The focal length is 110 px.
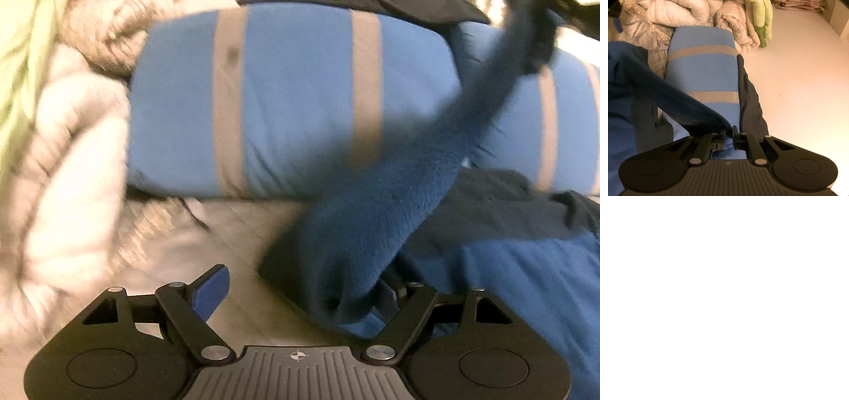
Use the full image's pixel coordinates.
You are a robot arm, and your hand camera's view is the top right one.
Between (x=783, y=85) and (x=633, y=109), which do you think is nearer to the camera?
(x=633, y=109)

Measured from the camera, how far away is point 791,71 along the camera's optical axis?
74.0cm

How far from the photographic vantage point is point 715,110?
42.0cm

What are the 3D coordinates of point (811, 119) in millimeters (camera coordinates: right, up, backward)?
(584, -126, -618)

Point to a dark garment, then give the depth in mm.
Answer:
[749,102], 469 mm

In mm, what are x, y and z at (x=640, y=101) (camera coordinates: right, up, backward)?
(-289, 3, -291)

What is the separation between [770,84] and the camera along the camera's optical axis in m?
0.76

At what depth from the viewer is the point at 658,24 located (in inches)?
15.56

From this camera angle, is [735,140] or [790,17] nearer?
[735,140]

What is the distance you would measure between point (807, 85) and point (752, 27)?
0.57 m

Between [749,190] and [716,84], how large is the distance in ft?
1.36

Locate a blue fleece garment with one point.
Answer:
(653, 90)

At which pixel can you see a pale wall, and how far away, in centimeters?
[803,75], 70.4 centimeters

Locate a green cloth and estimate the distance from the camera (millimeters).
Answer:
(763, 18), 502 millimeters

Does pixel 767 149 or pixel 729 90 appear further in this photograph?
pixel 729 90

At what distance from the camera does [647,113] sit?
1.039 feet

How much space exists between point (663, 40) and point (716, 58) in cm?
30.7

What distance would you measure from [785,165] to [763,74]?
32.09 inches

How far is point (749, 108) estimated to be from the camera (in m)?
0.47

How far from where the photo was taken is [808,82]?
2.237ft

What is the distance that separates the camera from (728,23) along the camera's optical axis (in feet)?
1.79
